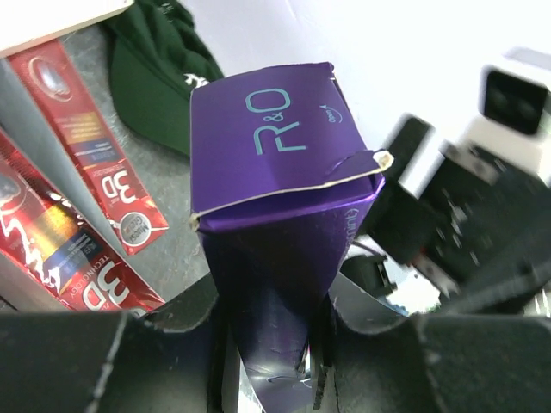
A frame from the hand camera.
Which is farther away in this picture, point (x=449, y=57) or point (x=509, y=54)?
(a) point (x=449, y=57)
(b) point (x=509, y=54)
a
Q: distance between point (x=402, y=200) and point (x=466, y=376)?
(a) 0.06 m
(b) 0.24 m
(c) 0.03 m
(d) 0.12 m
b
Looking at this photo, what's the depth of point (x=466, y=376)?
(a) 0.03 m
(b) 0.02 m
a
Is the separation between point (x=332, y=292) and the camera under 0.047 m?
(a) No
(b) Yes
a
Depth ordering question: point (x=511, y=101) in front of point (x=402, y=200) relative to the camera?
(a) No
(b) Yes
b
So how far away from us is point (x=464, y=108) in this picture?
(a) 1.33 m
(b) 0.68 m
b
